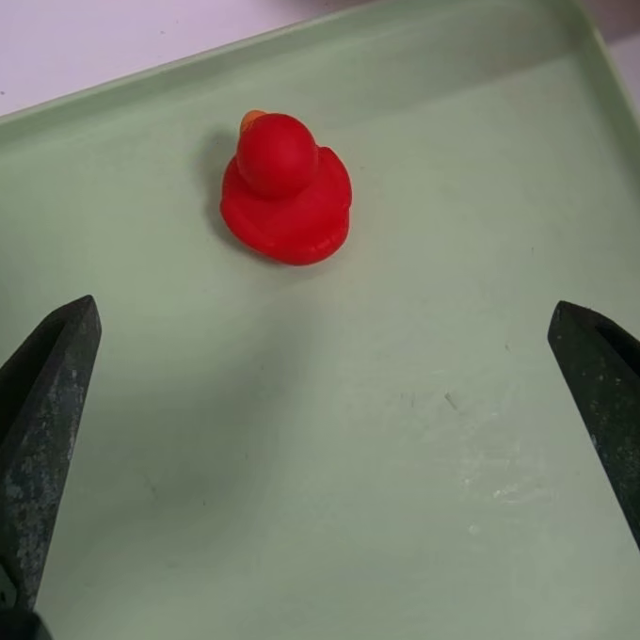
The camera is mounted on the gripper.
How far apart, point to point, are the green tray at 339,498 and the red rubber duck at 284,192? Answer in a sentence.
As the crow flies, the green tray at 339,498 to the red rubber duck at 284,192 is 109 millimeters.

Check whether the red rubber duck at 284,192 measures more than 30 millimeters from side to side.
yes

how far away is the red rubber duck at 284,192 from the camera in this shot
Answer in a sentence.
Measured from the camera, the red rubber duck at 284,192 is 202 millimeters away.

